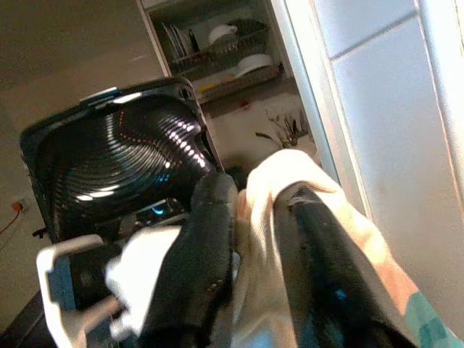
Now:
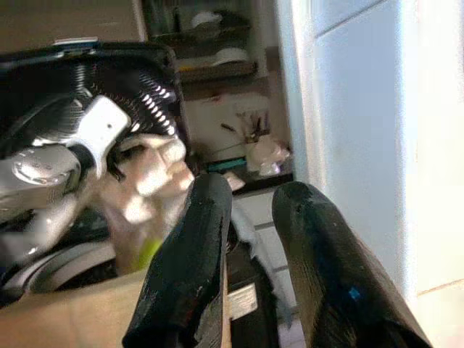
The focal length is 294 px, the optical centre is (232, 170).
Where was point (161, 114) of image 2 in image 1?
[189, 149]
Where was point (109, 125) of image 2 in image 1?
moved
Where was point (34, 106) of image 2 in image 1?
[72, 163]
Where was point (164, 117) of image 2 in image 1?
[192, 151]
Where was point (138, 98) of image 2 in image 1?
[164, 137]
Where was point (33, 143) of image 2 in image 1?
[76, 199]
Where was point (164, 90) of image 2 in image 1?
[187, 123]
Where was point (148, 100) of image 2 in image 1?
[174, 137]
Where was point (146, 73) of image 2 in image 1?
[168, 109]
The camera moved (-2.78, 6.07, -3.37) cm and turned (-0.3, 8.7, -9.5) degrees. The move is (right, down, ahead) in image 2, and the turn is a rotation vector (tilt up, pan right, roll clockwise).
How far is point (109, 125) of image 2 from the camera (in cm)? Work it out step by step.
Same point in image 1: it moved, so can't triangulate
Depth by eye ≈ 34.5 cm
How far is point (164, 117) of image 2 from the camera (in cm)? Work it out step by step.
Same point in image 1: (192, 151)
Lens distortion: small
With the camera's turn undone = (192, 151) rotated by (0.3, -8.7, 9.5) degrees = (149, 138)
Parallax in y = 138 - 117 = 21 px
Pixels from centre = 138 - 170 = -32 px
Depth = (focal length * move down - pixels from centre * move ahead) / parallax = (294 * 6.07 - (-32) * (-3.37)) / 21 = (1784.58 - 107.84) / 21 = 1676.74 / 21 = 79.8 cm
